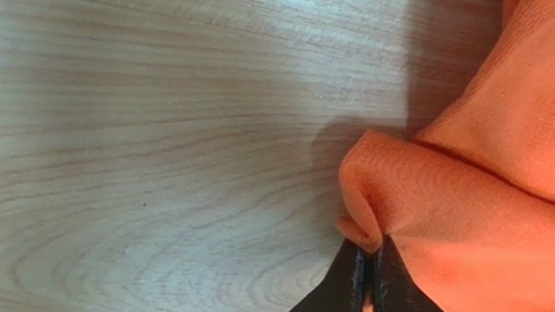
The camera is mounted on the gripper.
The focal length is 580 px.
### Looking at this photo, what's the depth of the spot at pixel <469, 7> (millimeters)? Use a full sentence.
Seen from the camera, the spot at pixel <469, 7> lies at a depth of 120 mm.

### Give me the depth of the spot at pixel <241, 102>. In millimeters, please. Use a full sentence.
The spot at pixel <241, 102> is at a depth of 121 mm.

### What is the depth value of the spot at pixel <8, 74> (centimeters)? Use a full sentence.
The distance between the lens and the spot at pixel <8, 74> is 10.7 cm.

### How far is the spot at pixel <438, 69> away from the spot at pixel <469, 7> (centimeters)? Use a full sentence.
Going straight from the spot at pixel <438, 69> to the spot at pixel <469, 7> covers 1.5 cm.

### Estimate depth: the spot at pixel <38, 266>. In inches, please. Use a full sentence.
Relative to the camera, the spot at pixel <38, 266> sits at a depth of 5.2 in.

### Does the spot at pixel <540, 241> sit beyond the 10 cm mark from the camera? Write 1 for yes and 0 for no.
1

